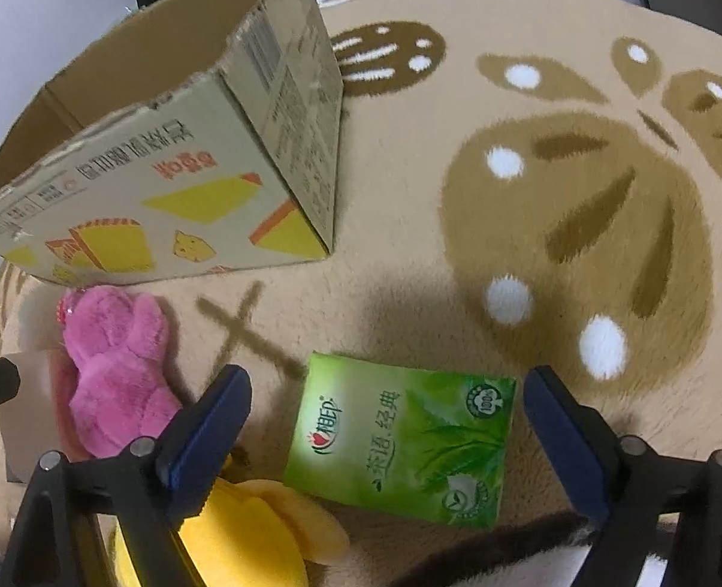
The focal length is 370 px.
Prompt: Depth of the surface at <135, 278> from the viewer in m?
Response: It's 0.20 meters away.

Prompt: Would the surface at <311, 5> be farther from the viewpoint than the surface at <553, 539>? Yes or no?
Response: Yes.

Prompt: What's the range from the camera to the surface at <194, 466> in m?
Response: About 0.07 meters from the camera.

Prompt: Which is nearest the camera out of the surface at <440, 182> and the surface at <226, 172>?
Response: The surface at <226, 172> sits closer.

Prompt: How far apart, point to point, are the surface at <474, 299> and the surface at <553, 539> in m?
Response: Around 0.11 meters, point to point.

